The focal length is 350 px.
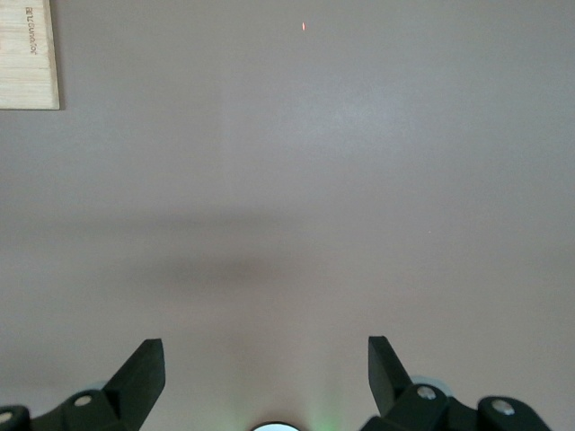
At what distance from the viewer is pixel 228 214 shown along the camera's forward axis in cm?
62.3

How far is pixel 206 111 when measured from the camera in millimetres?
595

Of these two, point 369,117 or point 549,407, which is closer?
point 369,117

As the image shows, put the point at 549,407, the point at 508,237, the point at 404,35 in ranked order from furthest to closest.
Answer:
the point at 549,407 → the point at 508,237 → the point at 404,35

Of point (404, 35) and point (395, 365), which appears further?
point (404, 35)

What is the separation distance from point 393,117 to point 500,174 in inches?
8.50

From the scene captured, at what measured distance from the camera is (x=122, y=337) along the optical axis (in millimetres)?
665

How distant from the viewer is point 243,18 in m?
0.570

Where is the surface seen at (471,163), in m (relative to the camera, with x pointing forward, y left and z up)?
(0.603, -0.317, 0.093)

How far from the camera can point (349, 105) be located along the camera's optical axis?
59.0cm

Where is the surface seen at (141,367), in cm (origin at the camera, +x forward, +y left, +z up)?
(12.7, 5.5, -5.6)

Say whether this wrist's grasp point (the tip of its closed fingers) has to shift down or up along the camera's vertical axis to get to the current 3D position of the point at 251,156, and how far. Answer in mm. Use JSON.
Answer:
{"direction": "up", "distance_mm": 165}

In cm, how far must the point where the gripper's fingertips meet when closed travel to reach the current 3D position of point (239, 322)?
52.0

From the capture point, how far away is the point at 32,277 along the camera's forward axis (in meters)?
0.647

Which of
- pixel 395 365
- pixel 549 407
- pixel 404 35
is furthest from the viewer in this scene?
pixel 549 407

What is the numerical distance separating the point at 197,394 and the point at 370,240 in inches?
17.91

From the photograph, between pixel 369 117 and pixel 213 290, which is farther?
pixel 213 290

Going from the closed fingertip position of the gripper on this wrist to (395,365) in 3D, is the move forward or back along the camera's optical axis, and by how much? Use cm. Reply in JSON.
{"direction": "back", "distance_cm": 4.4}

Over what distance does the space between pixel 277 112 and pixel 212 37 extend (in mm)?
163

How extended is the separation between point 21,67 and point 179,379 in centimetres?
62.1

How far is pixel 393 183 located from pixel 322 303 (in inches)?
10.04

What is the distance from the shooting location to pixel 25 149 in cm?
60.8

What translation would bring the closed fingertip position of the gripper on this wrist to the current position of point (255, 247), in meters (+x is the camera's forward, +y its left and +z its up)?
(0.469, 0.051, 0.004)

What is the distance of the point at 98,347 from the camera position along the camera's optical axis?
0.669 m

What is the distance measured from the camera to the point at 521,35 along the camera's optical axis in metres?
0.568

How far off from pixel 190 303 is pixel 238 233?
0.162 m

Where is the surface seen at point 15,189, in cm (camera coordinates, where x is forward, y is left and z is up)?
(62.0, 49.4, 4.9)
